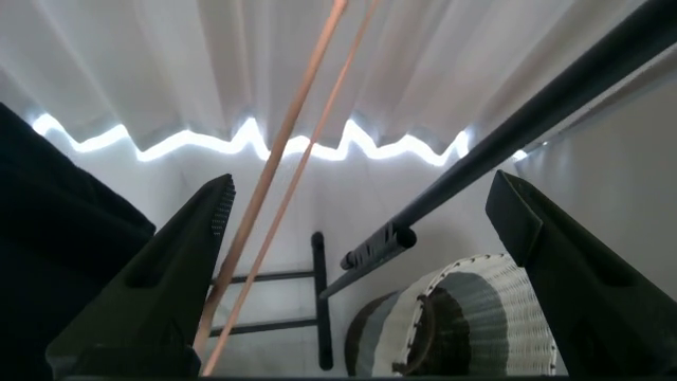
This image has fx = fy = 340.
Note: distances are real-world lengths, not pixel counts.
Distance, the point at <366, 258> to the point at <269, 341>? Estimated: 69.4 centimeters.
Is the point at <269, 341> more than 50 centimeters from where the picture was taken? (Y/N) Y
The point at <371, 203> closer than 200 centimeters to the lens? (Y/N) Y
